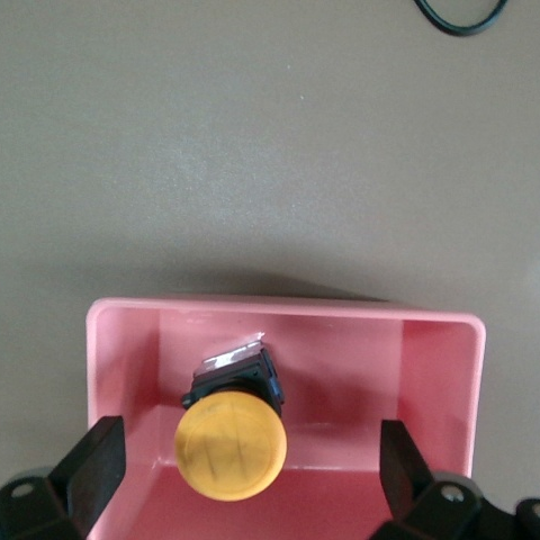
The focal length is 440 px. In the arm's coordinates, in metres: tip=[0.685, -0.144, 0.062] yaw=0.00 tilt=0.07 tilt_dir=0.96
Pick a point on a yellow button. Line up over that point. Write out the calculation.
Yellow button: at (230, 444)
Where the gripper would land: (256, 430)
Gap right in the picture: about -0.008 m
Gap up in the picture: about 0.002 m
Picture right, in the arm's axes = (cos(yaw), sin(yaw)) = (cos(0.00), sin(0.00)) = (1.000, 0.000)
Picture up, in the arm's axes = (-sin(yaw), cos(yaw)) = (0.000, 1.000)
Move = gap right * picture right + gap up * picture up = -0.008 * (1.000, 0.000) + 0.002 * (0.000, 1.000) = (-0.008, 0.002) m
Target = tip + move = (0.685, -0.144) + (-0.008, 0.002) = (0.677, -0.142) m
Length of the move = sqrt((-0.008)^2 + 0.002^2) = 0.008 m
Lined up before moving (within 0.02 m)? 0.008 < 0.02, so yes
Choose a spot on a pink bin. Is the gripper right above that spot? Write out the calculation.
Pink bin: at (282, 309)
Where the gripper would land: (256, 430)
Gap right in the picture: about 0.011 m
Gap up in the picture: about 0.045 m
Picture right, in the arm's axes = (cos(yaw), sin(yaw)) = (cos(0.00), sin(0.00)) = (1.000, 0.000)
Picture up, in the arm's axes = (-sin(yaw), cos(yaw)) = (0.000, 1.000)
Move = gap right * picture right + gap up * picture up = 0.011 * (1.000, 0.000) + 0.045 * (0.000, 1.000) = (0.011, 0.045) m
Target = tip + move = (0.685, -0.144) + (0.011, 0.045) = (0.696, -0.099) m
Length of the move = sqrt(0.011^2 + 0.045^2) = 0.046 m
Lined up (within 0.02 m)? 0.046 >= 0.02, so no
